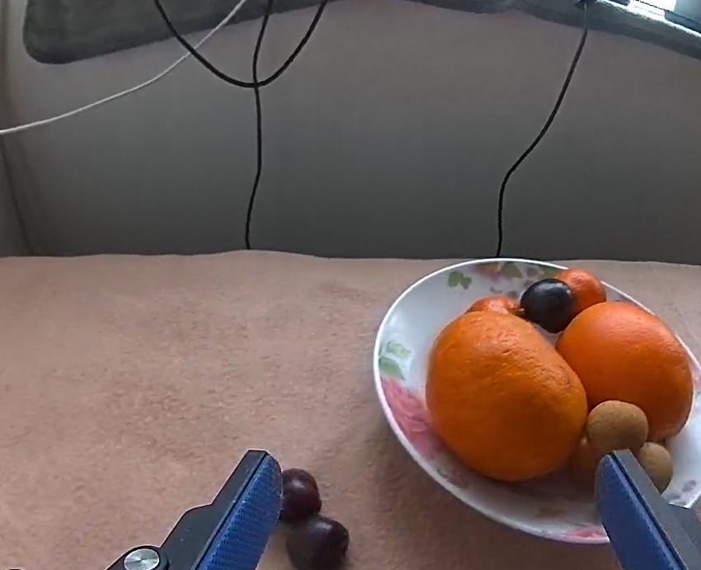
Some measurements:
Input: How far does the floral plate at x=394, y=350 lie from the point of view of this shot (meters)? Roughly is fine. Return JSON.
Output: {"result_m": 0.24}
Input: what is distance of the pink cloth at x=77, y=392 to the camera
(Unit: meters) Roughly is fine. Return JSON.
Output: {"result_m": 0.24}
Input: Now determine: the spot at pixel x=42, y=195 or the spot at pixel x=519, y=7, which is farther from the camera? Return JSON.
Output: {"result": "spot at pixel x=42, y=195"}
Input: What's the depth to the spot at pixel x=613, y=130 (meters)? Roughly is fine. Return JSON.
Output: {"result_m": 0.43}
Input: I'm trying to figure out if the spot at pixel x=132, y=501 or the spot at pixel x=558, y=416 is closer to the camera. Which? Return JSON.
Output: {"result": "spot at pixel x=558, y=416"}
Input: Between the spot at pixel x=266, y=121 and the pink cloth at x=77, y=392, how far is it (meters)? Roughly is fine. Return JSON.
Output: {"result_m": 0.27}
